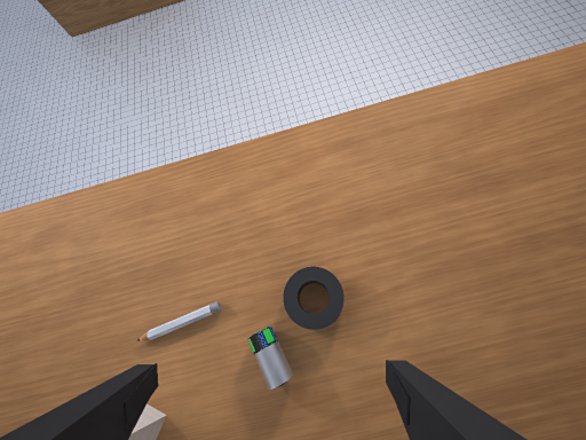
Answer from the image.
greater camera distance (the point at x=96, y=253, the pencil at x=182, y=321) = The point at x=96, y=253
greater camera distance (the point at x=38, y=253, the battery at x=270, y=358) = The point at x=38, y=253
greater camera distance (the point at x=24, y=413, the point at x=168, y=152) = The point at x=168, y=152
